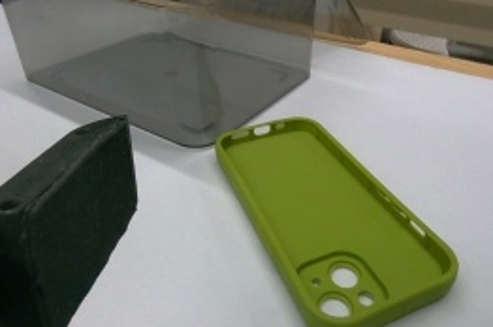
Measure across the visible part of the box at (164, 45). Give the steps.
Actual span ≈ 25.3 cm
Opposite edges: (11, 30), (309, 60)
Span in pixels = √((309 - 11)² + (60 - 30)²) = 300 px
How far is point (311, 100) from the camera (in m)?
0.346
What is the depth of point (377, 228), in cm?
21.5
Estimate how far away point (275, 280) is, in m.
0.186
